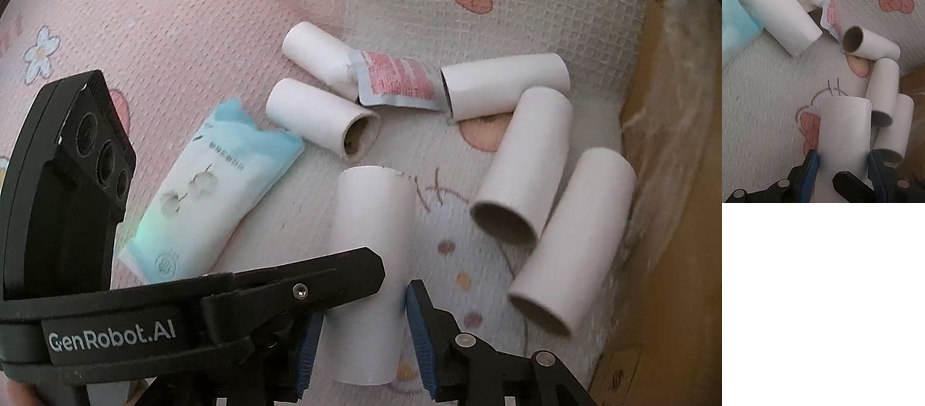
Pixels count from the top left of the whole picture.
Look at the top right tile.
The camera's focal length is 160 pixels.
The spot at pixel (724,30) is how far from the camera? Give it in mm.
94
Taking the spot at pixel (744,20) as the closer one, how much farther is the spot at pixel (884,105)? Give it in mm.
68
Please tell me the depth of the spot at pixel (865,108) as seen from the camera. Give it in mm.
115
In this picture, how far from the camera is the spot at pixel (902,188)? Give it in mm.
64
Depth comparison between the spot at pixel (761,58) and the spot at pixel (849,13): which is farther?
spot at pixel (849,13)
Calculate the distance from the spot at pixel (865,108) to the spot at pixel (744,20). Give it in mm.
128
